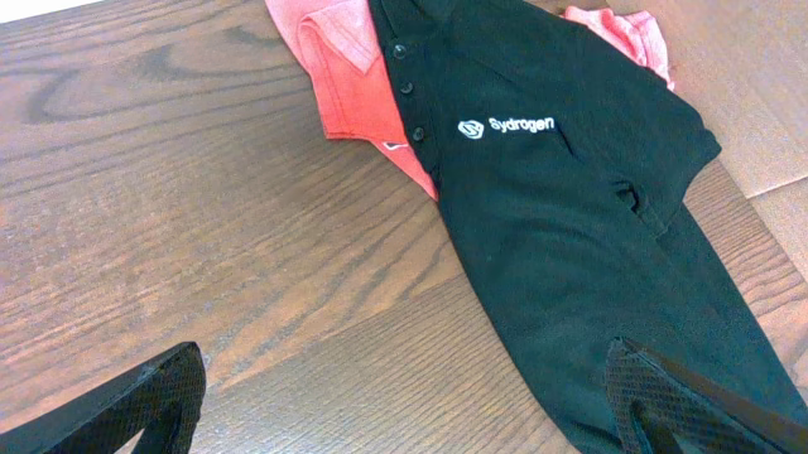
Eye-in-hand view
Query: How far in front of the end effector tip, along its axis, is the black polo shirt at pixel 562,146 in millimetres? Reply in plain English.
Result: In the gripper's forward direction, the gap from the tips to the black polo shirt at pixel 562,146 measures 281 millimeters.
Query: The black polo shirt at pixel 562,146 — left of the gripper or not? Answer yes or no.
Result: no
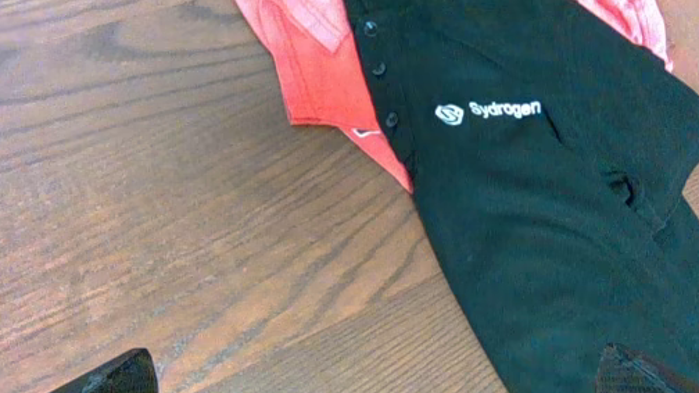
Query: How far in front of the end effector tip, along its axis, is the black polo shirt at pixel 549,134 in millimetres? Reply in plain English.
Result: In the gripper's forward direction, the gap from the tips to the black polo shirt at pixel 549,134 measures 281 millimeters.
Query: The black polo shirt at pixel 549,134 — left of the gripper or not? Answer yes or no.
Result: no
